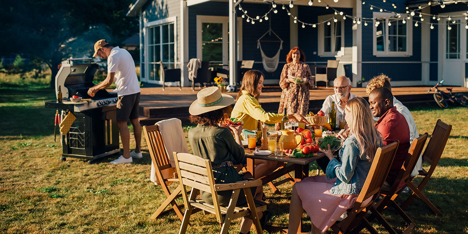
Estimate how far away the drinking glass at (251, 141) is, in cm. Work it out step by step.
Edge pixels: (252, 133), (252, 149)
Real span ≈ 12.8 cm
Span in the image = 149 - 133 = 16 px
Focal length ≈ 430 px
Depth = focal length × real span / span in the image = 430 × 12.8 / 16 = 344.0 cm
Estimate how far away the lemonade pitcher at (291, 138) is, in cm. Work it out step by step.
Edge pixels: (279, 139), (301, 139)
Real span ≈ 18.0 cm
Span in the image = 301 - 279 = 22 px
Depth = focal length × real span / span in the image = 430 × 18.0 / 22 = 351.8 cm
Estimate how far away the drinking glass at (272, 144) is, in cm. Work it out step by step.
Edge pixels: (272, 135), (272, 151)
Real span ≈ 12.8 cm
Span in the image = 151 - 135 = 16 px
Depth = focal length × real span / span in the image = 430 × 12.8 / 16 = 344.0 cm
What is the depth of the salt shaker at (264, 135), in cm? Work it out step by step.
Edge pixels: (264, 124), (264, 149)
Real span ≈ 21.0 cm
Span in the image = 149 - 124 = 25 px
Depth = focal length × real span / span in the image = 430 × 21.0 / 25 = 361.2 cm
